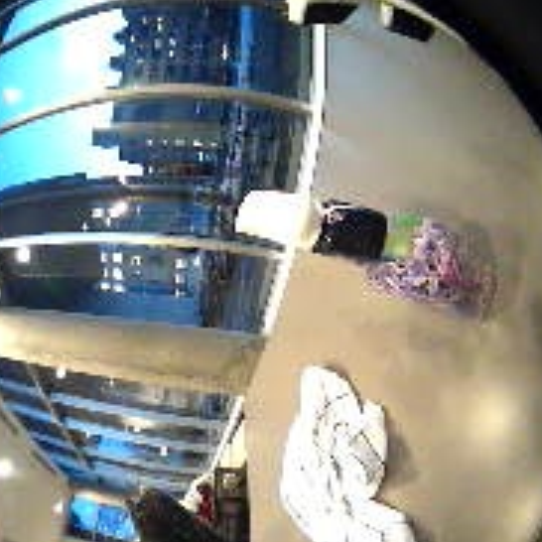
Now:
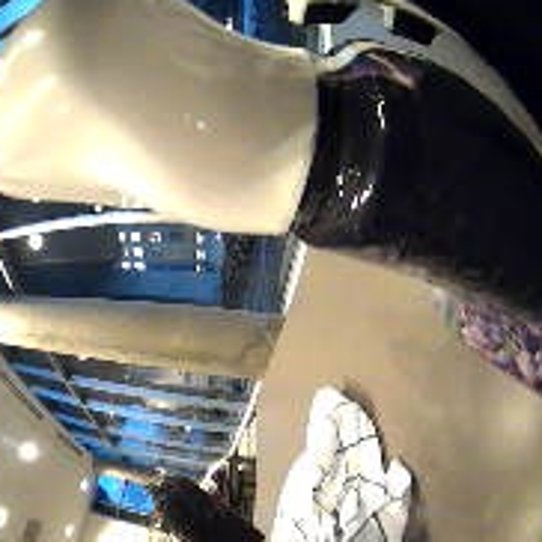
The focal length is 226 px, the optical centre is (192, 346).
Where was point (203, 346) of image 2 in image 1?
[183, 362]
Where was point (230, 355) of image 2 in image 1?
[210, 371]
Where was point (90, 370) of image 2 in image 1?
[68, 388]
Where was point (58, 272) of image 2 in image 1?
[41, 287]
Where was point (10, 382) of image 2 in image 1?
out of view
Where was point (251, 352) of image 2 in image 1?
[231, 370]
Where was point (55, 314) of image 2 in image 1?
[38, 324]
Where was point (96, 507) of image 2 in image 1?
[72, 531]
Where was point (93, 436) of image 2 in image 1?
[69, 456]
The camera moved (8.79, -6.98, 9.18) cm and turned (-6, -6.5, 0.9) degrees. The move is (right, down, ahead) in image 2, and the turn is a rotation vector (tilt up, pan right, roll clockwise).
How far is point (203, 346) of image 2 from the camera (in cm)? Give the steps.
Match in image 1: (183, 362)
Lens distortion: small
Corrected for the turn = (183, 362) rotated by (6, 6.5, -0.9) degrees = (209, 338)
Shift in y = 338 - 346 = -8 px, too small to triangulate
Estimated depth ~ 177.6 cm
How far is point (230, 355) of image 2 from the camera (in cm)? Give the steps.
Match in image 1: (210, 371)
Lens distortion: small
Corrected for the turn = (210, 371) rotated by (6, 6.5, -0.9) degrees = (236, 347)
Shift in y = 347 - 355 = -8 px, too small to triangulate
Estimated depth ~ 177.3 cm
